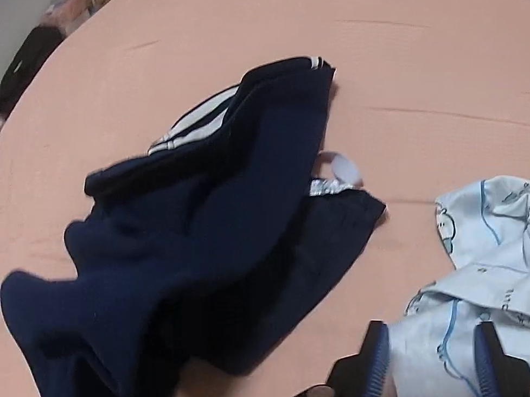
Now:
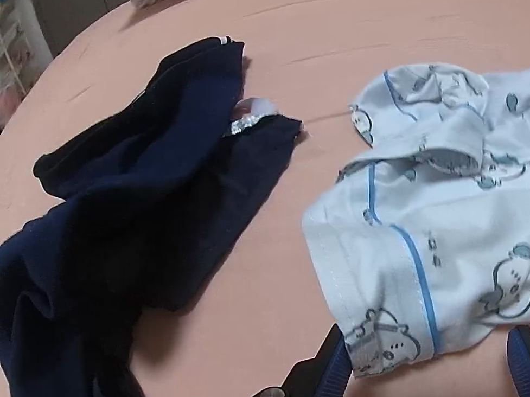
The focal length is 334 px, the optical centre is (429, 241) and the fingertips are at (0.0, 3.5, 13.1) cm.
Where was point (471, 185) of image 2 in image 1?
out of view
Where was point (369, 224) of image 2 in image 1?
[444, 368]
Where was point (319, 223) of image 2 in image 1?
[399, 354]
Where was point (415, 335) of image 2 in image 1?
out of view
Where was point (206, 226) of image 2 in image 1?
[272, 299]
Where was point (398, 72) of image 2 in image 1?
[494, 184]
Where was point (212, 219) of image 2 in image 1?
[279, 293]
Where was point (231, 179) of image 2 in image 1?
[304, 251]
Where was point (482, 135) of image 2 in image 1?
out of view
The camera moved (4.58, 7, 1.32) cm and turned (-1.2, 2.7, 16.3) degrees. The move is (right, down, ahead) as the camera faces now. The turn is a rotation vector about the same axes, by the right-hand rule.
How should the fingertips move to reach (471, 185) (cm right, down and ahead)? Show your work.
In image 1: out of view, so can't triangulate
Estimated depth ≈ 18.2 cm
Right of the camera = (x − centre x) × depth ÷ focal length = (471 − 429) × 18.2 ÷ 334 = 2.3 cm
Down from the camera = (y − centre y) × depth ÷ focal length = (185 − 241) × 18.2 ÷ 334 = -3.1 cm
From the fingertips = (right, down, depth) − fingertips = (2.3, -3.1, 18.2) − (0.0, 3.5, 13.1) = (2.3, -6.6, 5.1) cm
Between the fingers? no
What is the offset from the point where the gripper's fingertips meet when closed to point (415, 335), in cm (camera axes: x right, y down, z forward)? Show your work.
In image 1: out of view, so can't triangulate
Estimated depth ≈ 13.9 cm
Right of the camera = (x − centre x) × depth ÷ focal length = (415 − 429) × 13.9 ÷ 334 = -0.6 cm
Down from the camera = (y − centre y) × depth ÷ focal length = (335 − 241) × 13.9 ÷ 334 = 3.9 cm
From the fingertips = (right, down, depth) − fingertips = (-0.6, 3.9, 13.9) − (0.0, 3.5, 13.1) = (-0.6, 0.4, 0.8) cm
Between the fingers? maybe
